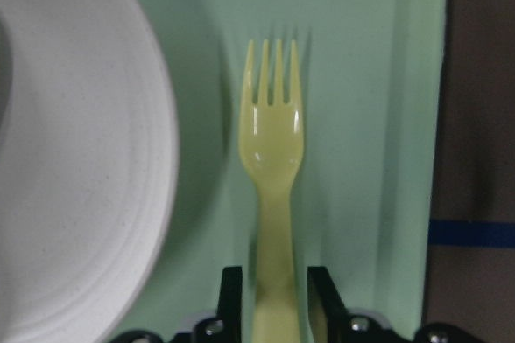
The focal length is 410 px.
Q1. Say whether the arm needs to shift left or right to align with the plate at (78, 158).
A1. From what I can see, left.

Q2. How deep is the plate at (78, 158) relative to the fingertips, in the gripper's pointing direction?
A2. Something like 1.5 centimetres.

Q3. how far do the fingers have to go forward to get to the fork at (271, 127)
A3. 1.1 centimetres from the fingertips.

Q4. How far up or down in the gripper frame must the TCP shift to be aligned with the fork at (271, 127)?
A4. It's 6.5 centimetres up in the gripper's frame.

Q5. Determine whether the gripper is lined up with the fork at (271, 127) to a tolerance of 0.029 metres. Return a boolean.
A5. false

